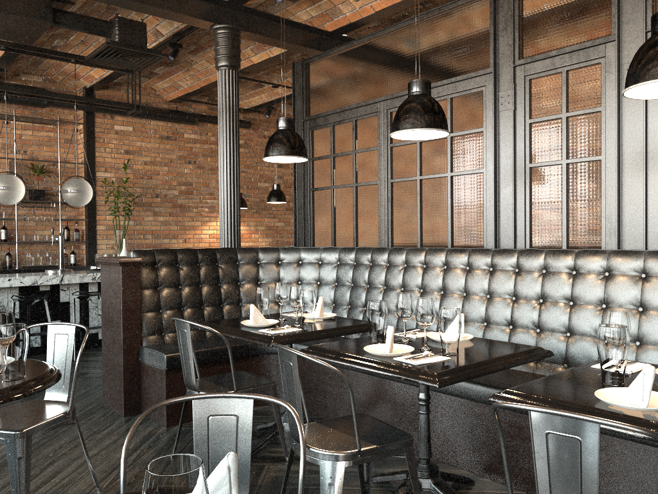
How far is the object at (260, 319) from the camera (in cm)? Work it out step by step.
Edges: (249, 305), (277, 323)
Actual size ≈ 20.2 cm
Size in pixels = √((277 - 249)² + (323 - 305)²) = 33 px
Focal length ≈ 570 px
Distance = focal length · actual size / size in pixels = 570 · 20.2 / 33 = 348.9 cm
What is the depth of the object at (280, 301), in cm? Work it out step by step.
Edges: (286, 282), (281, 325)
Actual size ≈ 27.4 cm
Size in pixels = √((286 - 281)² + (325 - 282)²) = 43 px
Distance = focal length · actual size / size in pixels = 570 · 27.4 / 43 = 363.2 cm
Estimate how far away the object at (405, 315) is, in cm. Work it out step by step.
Edges: (406, 292), (403, 343)
Actual size ≈ 25.8 cm
Size in pixels = √((406 - 403)² + (343 - 292)²) = 51 px
Distance = focal length · actual size / size in pixels = 570 · 25.8 / 51 = 288.4 cm
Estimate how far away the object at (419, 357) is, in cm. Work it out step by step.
Edges: (394, 359), (450, 357)
Actual size ≈ 24.7 cm
Size in pixels = √((450 - 394)² + (359 - 357)²) = 56 px
Distance = focal length · actual size / size in pixels = 570 · 24.7 / 56 = 251.4 cm
